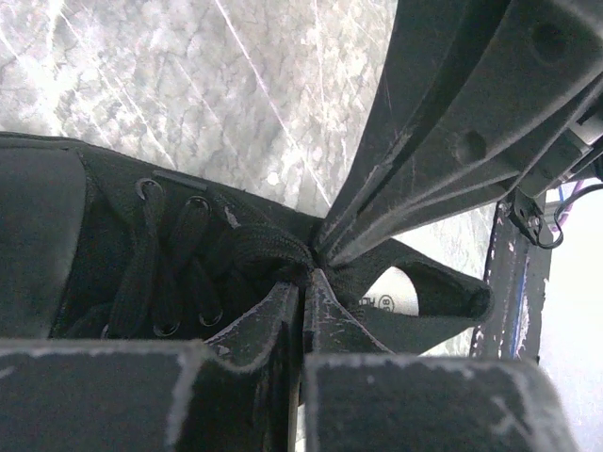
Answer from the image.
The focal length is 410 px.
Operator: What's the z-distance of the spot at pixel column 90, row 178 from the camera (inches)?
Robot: The distance between the lens and the spot at pixel column 90, row 178 is 5.0 inches.
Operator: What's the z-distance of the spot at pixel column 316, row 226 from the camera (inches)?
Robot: The distance between the lens and the spot at pixel column 316, row 226 is 6.8 inches.
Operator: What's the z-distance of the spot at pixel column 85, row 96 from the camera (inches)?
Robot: The distance between the lens and the spot at pixel column 85, row 96 is 6.8 inches.
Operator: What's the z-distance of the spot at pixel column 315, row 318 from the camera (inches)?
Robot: The distance between the lens and the spot at pixel column 315, row 318 is 3.7 inches.
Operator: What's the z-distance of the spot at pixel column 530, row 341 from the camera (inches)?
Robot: The distance between the lens and the spot at pixel column 530, row 341 is 15.3 inches.
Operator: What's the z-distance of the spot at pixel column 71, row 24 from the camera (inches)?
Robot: The distance between the lens and the spot at pixel column 71, row 24 is 6.8 inches.
